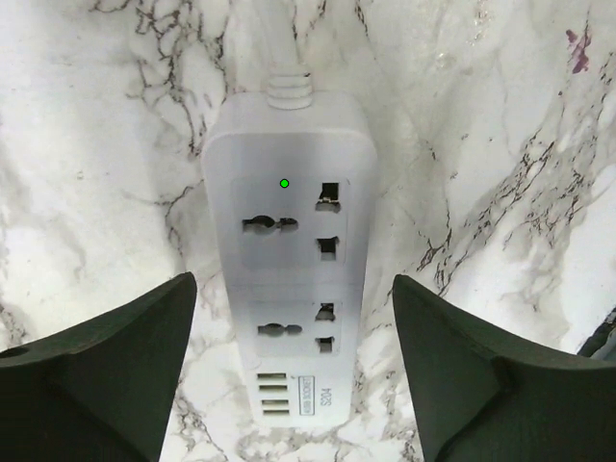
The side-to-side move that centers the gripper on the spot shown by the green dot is 1 millimeter left.
